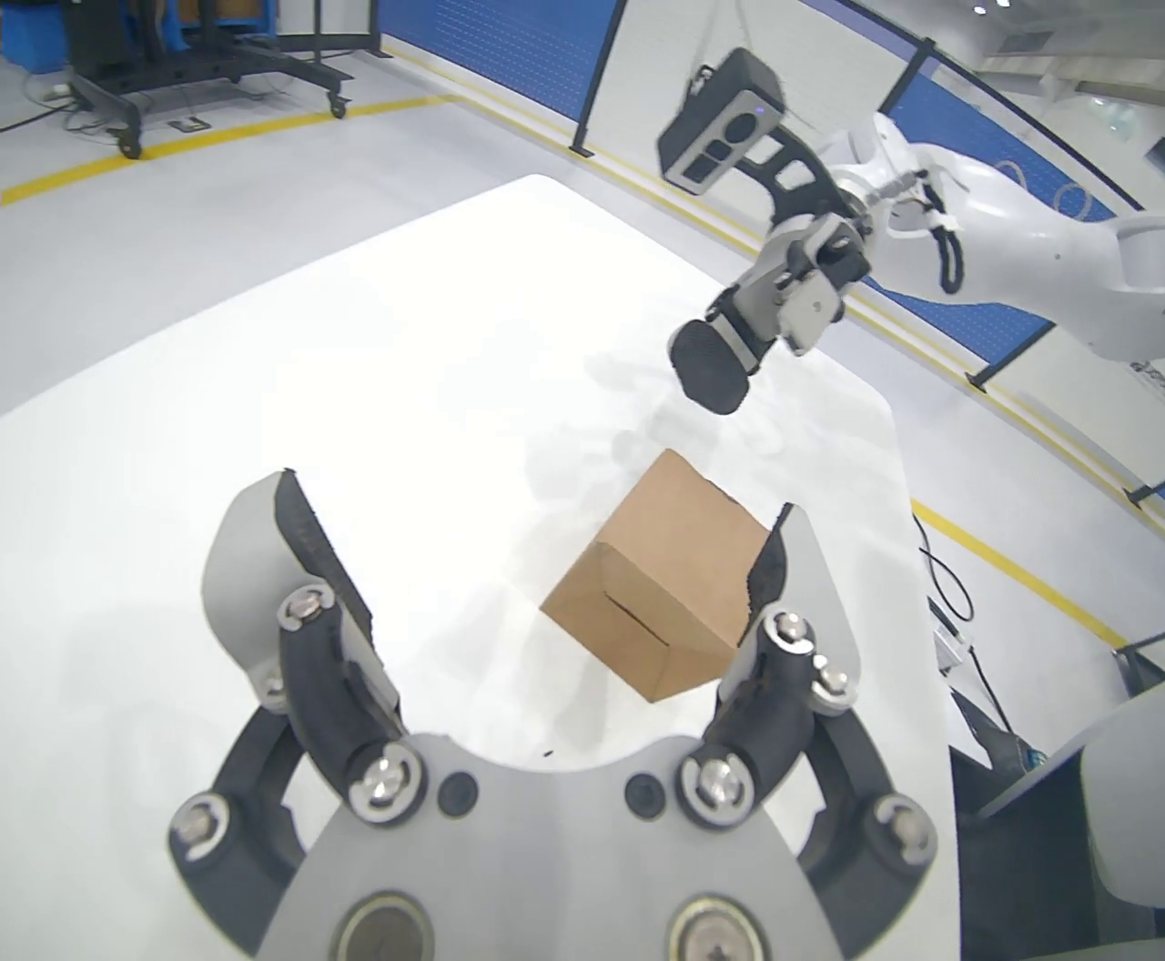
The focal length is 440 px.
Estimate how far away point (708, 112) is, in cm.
22.1
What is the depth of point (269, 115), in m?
1.74
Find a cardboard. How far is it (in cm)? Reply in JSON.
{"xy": [657, 595], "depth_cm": 18.5}
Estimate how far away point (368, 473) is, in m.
0.25
